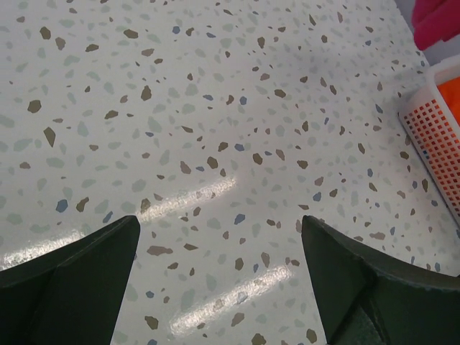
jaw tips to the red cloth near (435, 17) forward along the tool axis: 25.2 cm
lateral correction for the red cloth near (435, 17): right
